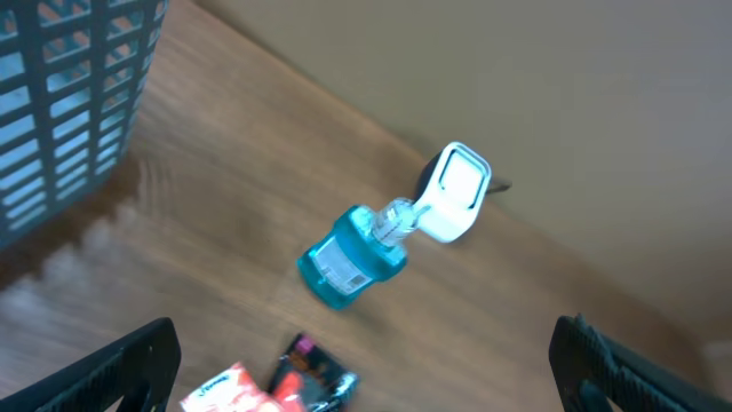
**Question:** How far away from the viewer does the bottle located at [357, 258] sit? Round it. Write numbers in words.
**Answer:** Thirty-six centimetres

